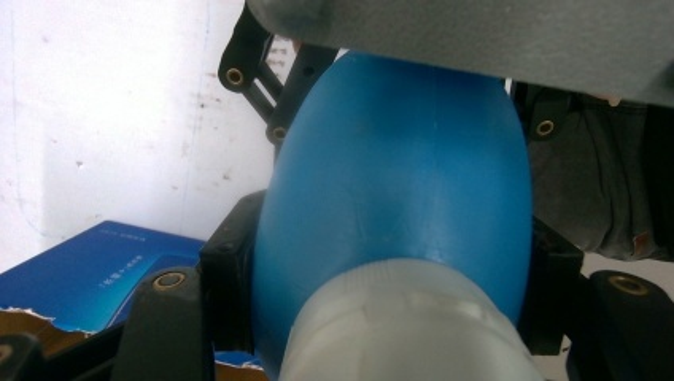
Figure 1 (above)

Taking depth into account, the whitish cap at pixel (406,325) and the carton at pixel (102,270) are 13 inches apart.
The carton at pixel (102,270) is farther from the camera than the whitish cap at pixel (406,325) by 10 inches.
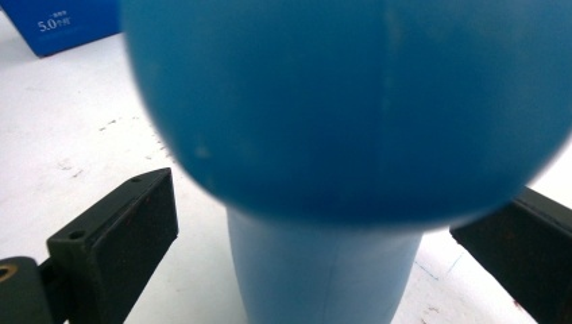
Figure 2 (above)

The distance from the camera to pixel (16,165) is 9 inches.
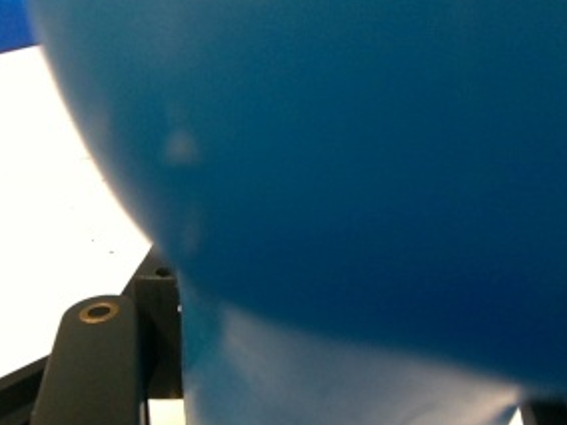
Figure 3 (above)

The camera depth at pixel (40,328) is 7 inches.
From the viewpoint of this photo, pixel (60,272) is 8 inches away.
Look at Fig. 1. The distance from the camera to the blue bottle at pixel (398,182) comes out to 3 inches.
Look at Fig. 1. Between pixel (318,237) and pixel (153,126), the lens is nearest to pixel (318,237).
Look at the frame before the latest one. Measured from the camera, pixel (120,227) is 3 inches away.
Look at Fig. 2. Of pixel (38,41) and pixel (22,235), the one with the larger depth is pixel (38,41).
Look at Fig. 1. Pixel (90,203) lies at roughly 15 inches from the camera.
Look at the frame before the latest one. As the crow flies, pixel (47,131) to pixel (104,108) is 2 inches.
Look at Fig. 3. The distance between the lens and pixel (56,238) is 8 inches.
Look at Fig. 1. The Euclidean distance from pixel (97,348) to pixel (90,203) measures 15 inches.
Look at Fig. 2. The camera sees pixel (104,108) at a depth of 11 inches.
